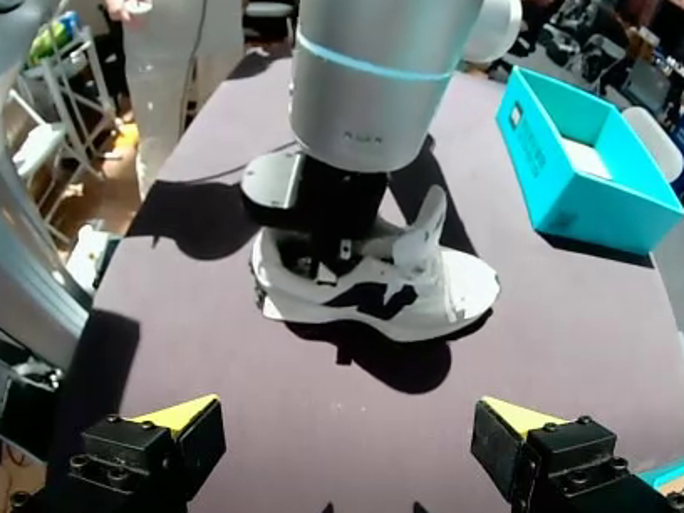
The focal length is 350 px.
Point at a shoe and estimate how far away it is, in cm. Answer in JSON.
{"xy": [414, 289], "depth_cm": 37.1}
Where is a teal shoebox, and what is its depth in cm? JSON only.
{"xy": [592, 185], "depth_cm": 42.7}
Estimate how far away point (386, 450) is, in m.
0.34
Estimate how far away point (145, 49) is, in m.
0.71
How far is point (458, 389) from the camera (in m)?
0.38
